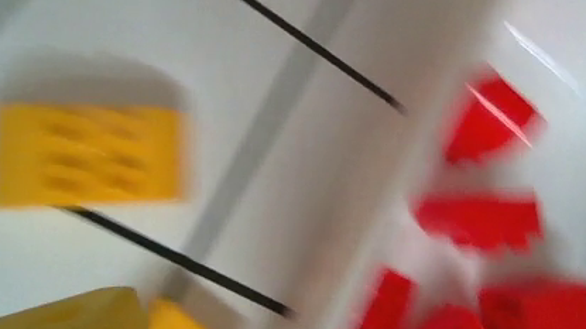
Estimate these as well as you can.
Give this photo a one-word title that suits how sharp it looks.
Blurry

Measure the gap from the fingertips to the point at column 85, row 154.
approximately 0.122 metres

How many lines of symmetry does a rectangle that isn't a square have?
A rectangle that isn't a square has two lines of symmetry.

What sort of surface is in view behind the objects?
A pale, whitish surface

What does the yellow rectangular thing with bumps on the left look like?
A toy building brick

